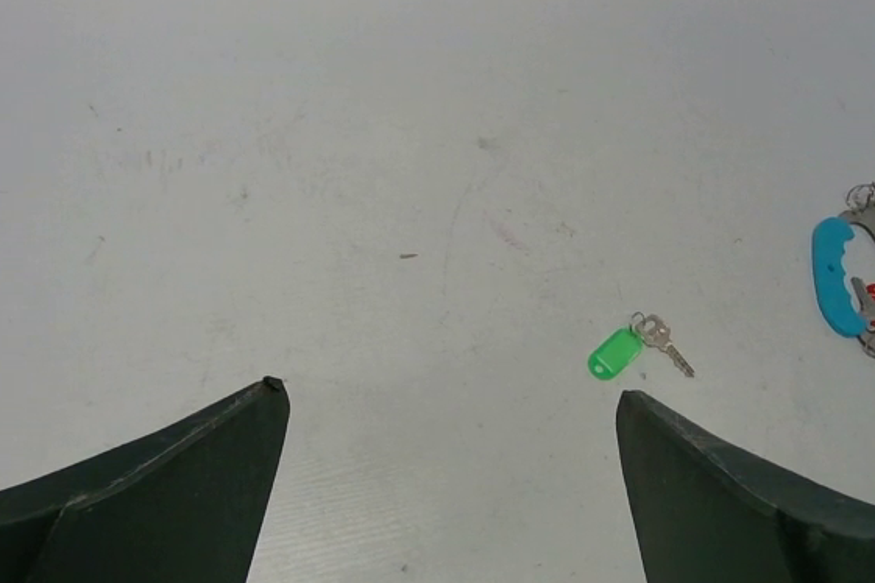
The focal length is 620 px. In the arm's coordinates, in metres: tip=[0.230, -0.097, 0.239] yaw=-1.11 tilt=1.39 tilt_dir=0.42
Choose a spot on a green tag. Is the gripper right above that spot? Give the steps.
Green tag: at (623, 345)
Going straight down, the gripper lands at: (387, 547)
Offset right in the picture ≈ 0.156 m
Offset up in the picture ≈ 0.141 m
Picture right, in the arm's axes = (cos(yaw), sin(yaw)) = (cos(-1.11), sin(-1.11)) = (0.445, -0.896)
Picture up, in the arm's axes = (-sin(yaw), cos(yaw)) = (0.896, 0.445)
Move = offset right × picture right + offset up × picture up = 0.156 × (0.445, -0.896) + 0.141 × (0.896, 0.445) = (0.196, -0.077) m
Target = tip + move = (0.230, -0.097) + (0.196, -0.077) = (0.426, -0.174) m
Length of the move = √(0.196² + (-0.077)²) = 0.211 m
Lined up (within 0.02 m)? 0.211 ≥ 0.02, so no
